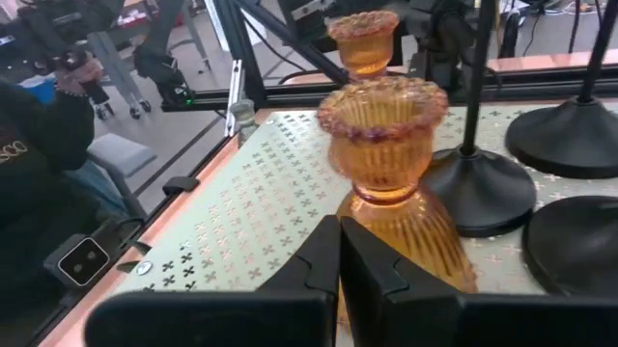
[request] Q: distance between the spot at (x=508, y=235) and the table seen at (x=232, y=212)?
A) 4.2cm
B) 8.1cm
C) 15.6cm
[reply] C)
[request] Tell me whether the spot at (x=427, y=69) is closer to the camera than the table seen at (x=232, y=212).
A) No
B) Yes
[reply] A)
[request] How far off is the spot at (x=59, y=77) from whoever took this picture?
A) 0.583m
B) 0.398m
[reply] A)
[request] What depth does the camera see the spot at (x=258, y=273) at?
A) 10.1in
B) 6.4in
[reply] B)
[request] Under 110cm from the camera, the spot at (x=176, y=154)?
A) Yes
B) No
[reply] B)
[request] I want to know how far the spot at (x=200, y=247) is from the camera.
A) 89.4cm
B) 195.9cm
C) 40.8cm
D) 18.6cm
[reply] D)
